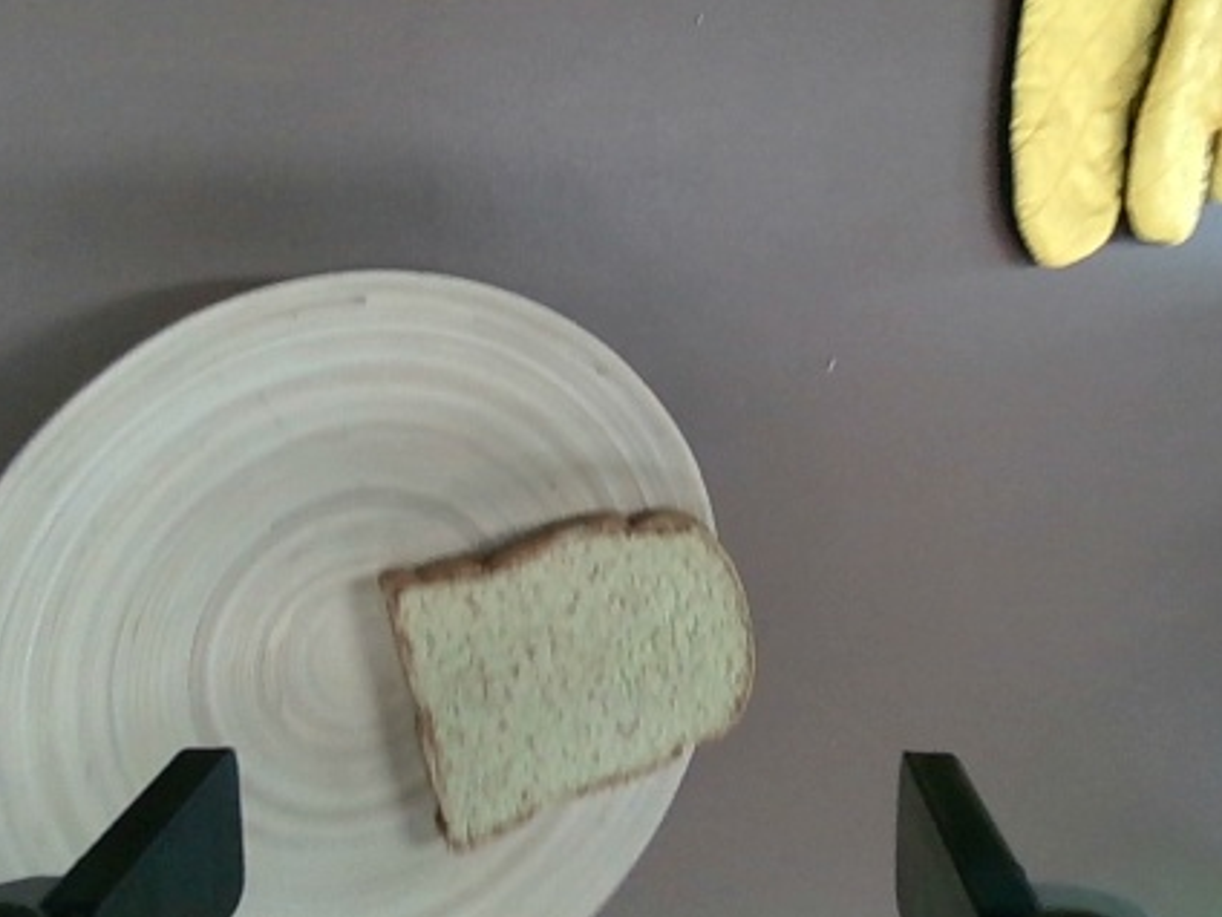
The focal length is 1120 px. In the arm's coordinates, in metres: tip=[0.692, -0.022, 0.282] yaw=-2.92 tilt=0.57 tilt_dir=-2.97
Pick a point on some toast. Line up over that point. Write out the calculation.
Toast: pixel (574, 670)
Going straight down, the gripper lands at: (199, 508)
Offset right in the picture ≈ 0.138 m
Offset up in the picture ≈ -0.082 m
Picture right, in the arm's axes = (cos(yaw), sin(yaw)) = (cos(-2.92), sin(-2.92)) = (-0.976, -0.220)
Picture up, in the arm's axes = (-sin(yaw), cos(yaw)) = (0.220, -0.976)
Move = offset right * picture right + offset up * picture up = 0.138 * (-0.976, -0.220) + (-0.082) * (0.220, -0.976) = (-0.153, 0.050) m
New position = tip + move = (0.692, -0.022) + (-0.153, 0.050) = (0.539, 0.028) m
Length of the move = sqrt((-0.153)^2 + 0.050^2) = 0.161 m
Lined up already (within 0.02 m)? 0.161 >= 0.02, so no
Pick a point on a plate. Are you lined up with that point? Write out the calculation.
Plate: pixel (142, 618)
Going straight down, the gripper lands at: (199, 508)
Offset right in the picture ≈ -0.020 m
Offset up in the picture ≈ -0.037 m
Picture right, in the arm's axes = (cos(yaw), sin(yaw)) = (cos(-2.92), sin(-2.92)) = (-0.976, -0.220)
Picture up, in the arm's axes = (-sin(yaw), cos(yaw)) = (0.220, -0.976)
Move = offset right * picture right + offset up * picture up = -0.020 * (-0.976, -0.220) + (-0.037) * (0.220, -0.976) = (0.011, 0.041) m
New position = tip + move = (0.692, -0.022) + (0.011, 0.041) = (0.703, 0.019) m
Length of the move = sqrt(0.011^2 + 0.041^2) = 0.042 m
Lined up (within 0.02 m)? 0.042 >= 0.02, so no
